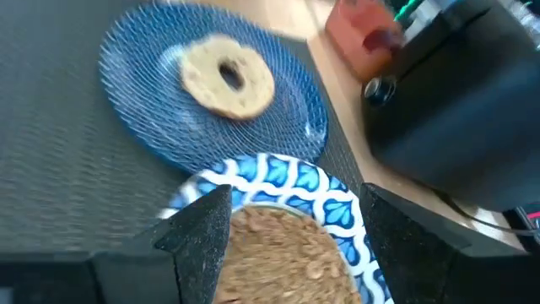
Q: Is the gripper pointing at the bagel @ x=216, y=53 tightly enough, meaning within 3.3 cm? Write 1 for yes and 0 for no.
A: 0
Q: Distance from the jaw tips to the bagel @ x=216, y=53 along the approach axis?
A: 180 mm.
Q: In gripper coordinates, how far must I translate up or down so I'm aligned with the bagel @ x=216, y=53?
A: 50 mm up.
